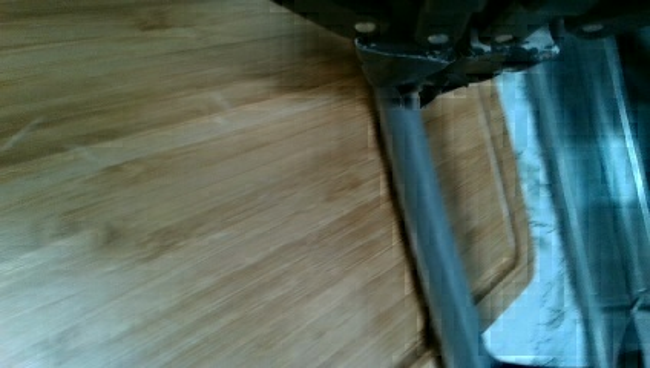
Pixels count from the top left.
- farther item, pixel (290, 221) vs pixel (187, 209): pixel (290, 221)
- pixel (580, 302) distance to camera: 33 centimetres
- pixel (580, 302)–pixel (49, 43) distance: 35 centimetres
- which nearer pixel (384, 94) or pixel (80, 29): pixel (80, 29)
